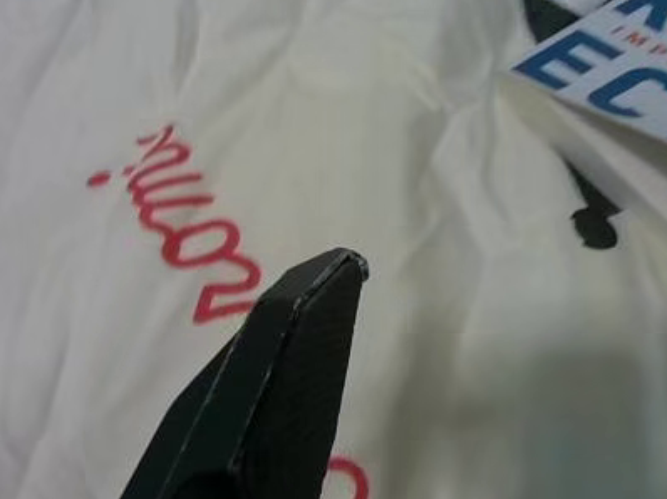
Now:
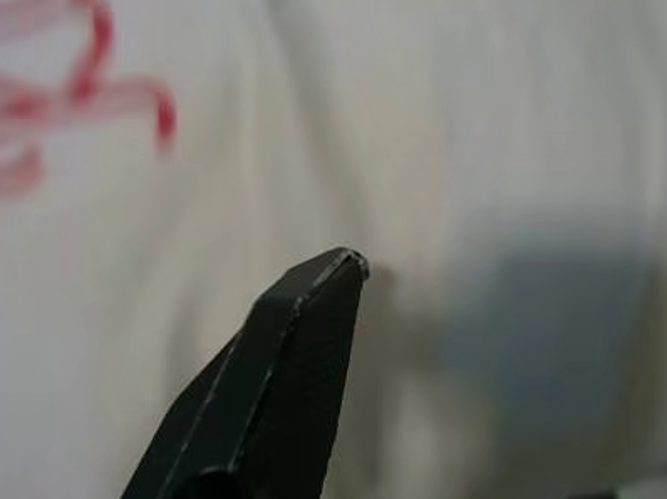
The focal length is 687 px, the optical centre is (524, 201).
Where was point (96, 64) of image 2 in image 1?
hidden
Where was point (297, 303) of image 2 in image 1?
on the gripper
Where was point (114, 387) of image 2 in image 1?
out of view
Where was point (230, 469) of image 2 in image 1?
on the gripper
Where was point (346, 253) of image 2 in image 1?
on the gripper
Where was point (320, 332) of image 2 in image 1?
on the gripper
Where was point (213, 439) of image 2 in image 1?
on the gripper
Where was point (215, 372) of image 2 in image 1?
on the gripper
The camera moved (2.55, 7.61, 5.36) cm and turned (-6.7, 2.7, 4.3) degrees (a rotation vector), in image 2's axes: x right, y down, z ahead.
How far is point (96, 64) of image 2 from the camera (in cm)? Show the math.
Match in image 1: hidden, so can't triangulate
Estimated depth ≈ 13.4 cm
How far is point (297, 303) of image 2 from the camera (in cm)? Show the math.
Match in image 1: it moves with the camera, so can't triangulate
Estimated depth ≈ 8.6 cm
